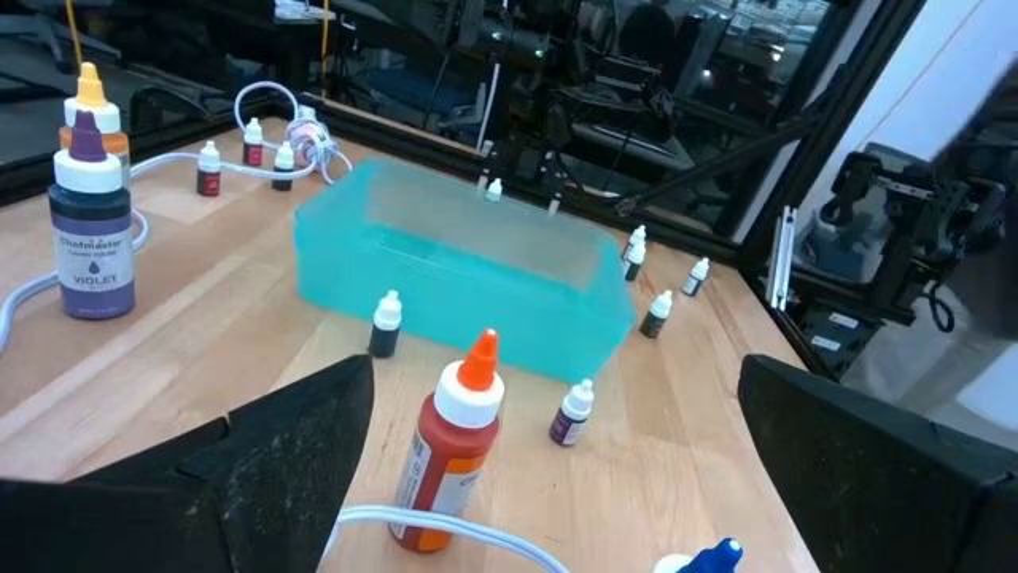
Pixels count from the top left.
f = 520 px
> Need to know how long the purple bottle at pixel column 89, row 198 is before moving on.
about 4.6 inches
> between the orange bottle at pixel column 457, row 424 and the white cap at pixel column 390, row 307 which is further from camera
the white cap
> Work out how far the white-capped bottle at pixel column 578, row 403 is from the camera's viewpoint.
about 12.8 inches
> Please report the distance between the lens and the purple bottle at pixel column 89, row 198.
about 10.6 inches
